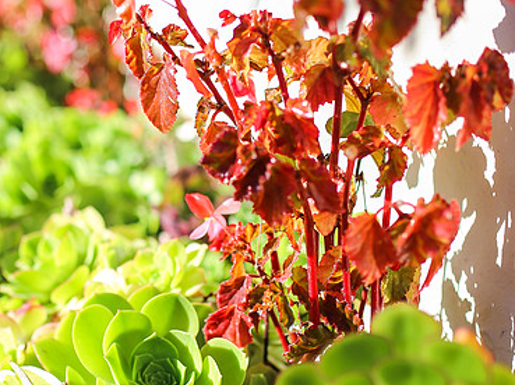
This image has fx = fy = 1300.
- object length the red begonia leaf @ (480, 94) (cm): 5.7
